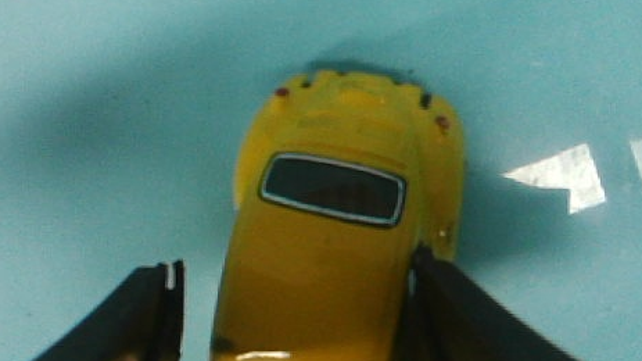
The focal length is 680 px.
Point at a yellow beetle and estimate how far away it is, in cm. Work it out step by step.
Location: (348, 177)
Edges: (221, 282), (401, 307)
Apparent span = √((401 − 221)² + (307 − 282)²) = 182 px
Real span ≈ 3.3 cm
Distance = focal length × real span / apparent span = 680 × 3.3 / 182 = 12.3 cm
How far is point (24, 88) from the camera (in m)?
0.17
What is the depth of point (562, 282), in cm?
15.8
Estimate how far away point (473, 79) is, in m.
0.15
